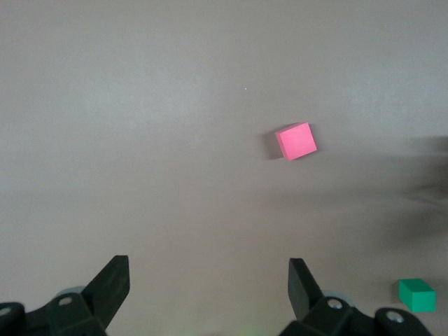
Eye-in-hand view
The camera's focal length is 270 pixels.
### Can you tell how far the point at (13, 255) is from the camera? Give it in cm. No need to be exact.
Close to 67 cm.

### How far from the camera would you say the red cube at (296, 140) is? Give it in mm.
The depth is 537 mm.

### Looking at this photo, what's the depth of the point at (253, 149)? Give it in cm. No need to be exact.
Around 60 cm.

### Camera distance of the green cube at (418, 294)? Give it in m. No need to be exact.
0.60 m.

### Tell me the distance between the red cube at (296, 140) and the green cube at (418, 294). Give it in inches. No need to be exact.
I'd say 18 in.

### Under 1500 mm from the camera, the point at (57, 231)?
Yes

